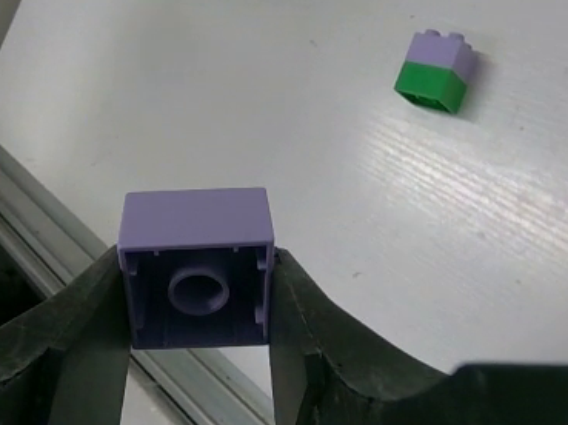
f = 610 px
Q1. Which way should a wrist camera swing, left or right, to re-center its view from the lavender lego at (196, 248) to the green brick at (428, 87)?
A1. right

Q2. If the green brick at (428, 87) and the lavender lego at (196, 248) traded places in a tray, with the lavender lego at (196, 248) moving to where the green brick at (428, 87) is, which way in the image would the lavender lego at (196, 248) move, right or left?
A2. right

